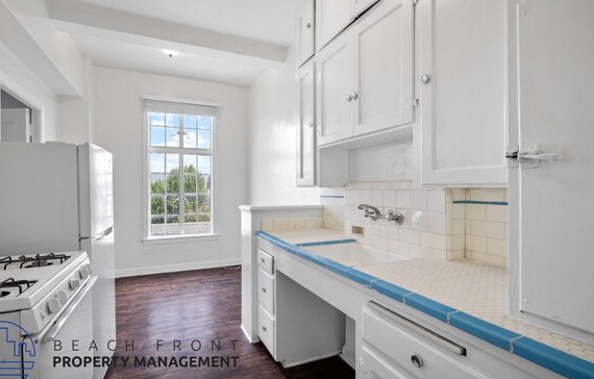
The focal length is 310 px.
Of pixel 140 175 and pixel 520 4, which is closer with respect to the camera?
pixel 520 4

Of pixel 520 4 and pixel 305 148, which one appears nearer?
pixel 520 4

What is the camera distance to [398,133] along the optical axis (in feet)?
5.25

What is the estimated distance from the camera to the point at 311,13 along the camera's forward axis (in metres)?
2.17

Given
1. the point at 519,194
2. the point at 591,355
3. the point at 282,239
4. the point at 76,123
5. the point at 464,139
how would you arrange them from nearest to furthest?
1. the point at 591,355
2. the point at 519,194
3. the point at 464,139
4. the point at 282,239
5. the point at 76,123

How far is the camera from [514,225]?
2.60ft

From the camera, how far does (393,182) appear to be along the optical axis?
1.88 meters

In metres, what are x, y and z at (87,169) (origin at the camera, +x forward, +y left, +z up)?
(1.69, 1.20, 0.12)

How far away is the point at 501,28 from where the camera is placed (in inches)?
39.6

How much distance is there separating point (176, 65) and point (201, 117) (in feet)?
2.89

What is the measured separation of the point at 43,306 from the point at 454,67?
5.65 ft

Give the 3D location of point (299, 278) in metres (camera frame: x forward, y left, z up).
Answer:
(1.76, -0.01, -0.51)

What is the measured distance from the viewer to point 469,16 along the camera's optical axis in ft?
3.61

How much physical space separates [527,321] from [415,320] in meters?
0.29

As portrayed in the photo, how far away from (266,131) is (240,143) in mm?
816

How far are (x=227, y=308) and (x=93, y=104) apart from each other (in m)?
3.03

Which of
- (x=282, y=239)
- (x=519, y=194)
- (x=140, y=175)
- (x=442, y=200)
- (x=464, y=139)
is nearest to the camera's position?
(x=519, y=194)

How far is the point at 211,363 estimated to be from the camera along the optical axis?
2.09 meters

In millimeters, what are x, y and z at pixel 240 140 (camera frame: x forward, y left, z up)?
(4688, 887, 767)

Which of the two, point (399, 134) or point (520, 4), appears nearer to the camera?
point (520, 4)

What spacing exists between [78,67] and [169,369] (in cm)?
330

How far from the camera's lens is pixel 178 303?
10.2 feet

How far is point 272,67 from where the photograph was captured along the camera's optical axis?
3.57 metres
